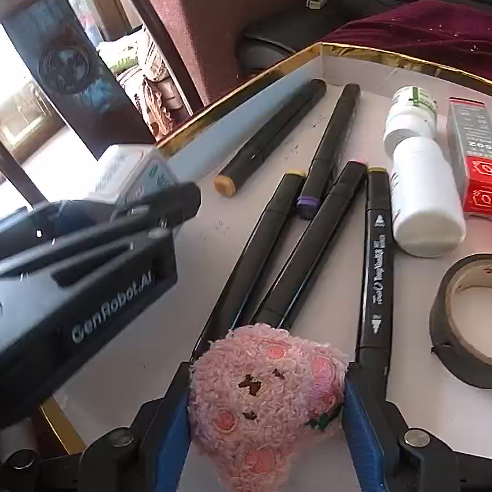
the pink plush width (real) (inches) ... 1.8
camera depth of the pink plush (inches) ... 3.9
